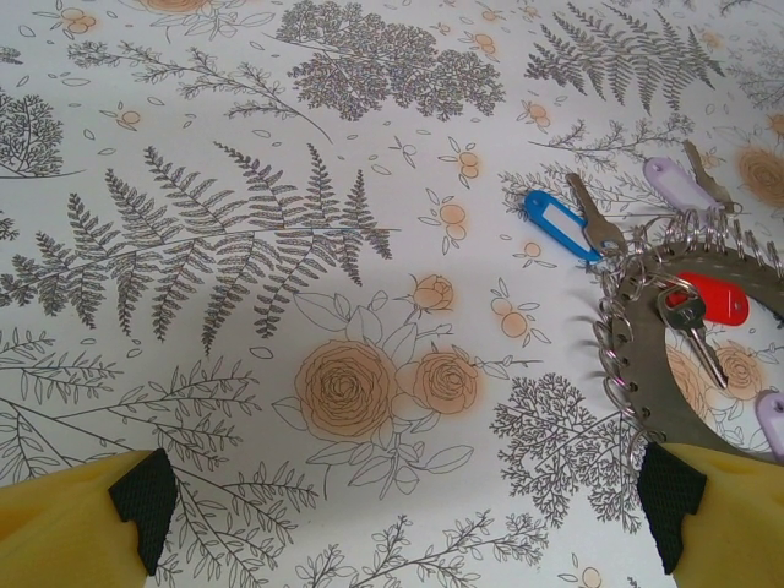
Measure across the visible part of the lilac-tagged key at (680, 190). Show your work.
Actual size ~ 4.1 cm
Endpoints: (647, 160), (702, 210)
Apparent size = sqrt((702 - 647)**2 + (210 - 160)**2) = 74 px
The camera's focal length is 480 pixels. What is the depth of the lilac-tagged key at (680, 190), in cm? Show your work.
Depth = focal length * actual size / apparent size = 480 * 4.1 / 74 = 26.6 cm
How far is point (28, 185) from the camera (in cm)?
19.6
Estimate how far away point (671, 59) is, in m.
0.323
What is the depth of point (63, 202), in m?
0.196
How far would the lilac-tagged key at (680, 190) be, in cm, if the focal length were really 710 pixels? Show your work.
Depth = focal length * actual size / apparent size = 710 * 4.1 / 74 = 39.3 cm
